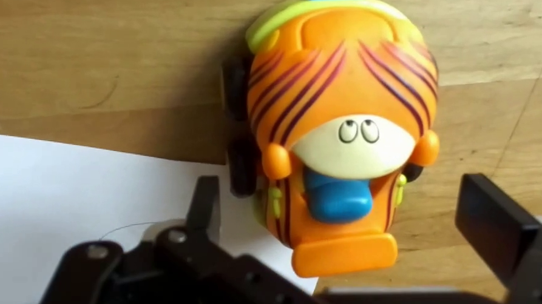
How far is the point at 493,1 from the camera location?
0.215 meters

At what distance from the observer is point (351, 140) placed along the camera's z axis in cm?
16.0

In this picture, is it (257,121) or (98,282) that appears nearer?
(98,282)

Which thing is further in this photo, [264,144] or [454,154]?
[454,154]

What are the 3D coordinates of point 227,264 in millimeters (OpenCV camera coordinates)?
(-10, 25, 98)

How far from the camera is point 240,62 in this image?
0.192 meters

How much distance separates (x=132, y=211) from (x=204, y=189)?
0.115m

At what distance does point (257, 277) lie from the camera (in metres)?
0.093

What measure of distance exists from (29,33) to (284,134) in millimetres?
122

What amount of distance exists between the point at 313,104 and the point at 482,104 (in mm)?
129

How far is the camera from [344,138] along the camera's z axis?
16.0 centimetres

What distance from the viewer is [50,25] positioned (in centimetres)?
19.0

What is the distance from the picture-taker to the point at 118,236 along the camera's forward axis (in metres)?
0.250

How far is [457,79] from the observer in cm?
23.3

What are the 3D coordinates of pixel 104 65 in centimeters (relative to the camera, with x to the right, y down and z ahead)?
(-7.7, -4.0, 20.2)

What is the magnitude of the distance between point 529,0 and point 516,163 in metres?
0.097

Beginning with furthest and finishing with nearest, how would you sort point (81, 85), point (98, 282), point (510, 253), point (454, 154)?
point (454, 154)
point (81, 85)
point (510, 253)
point (98, 282)
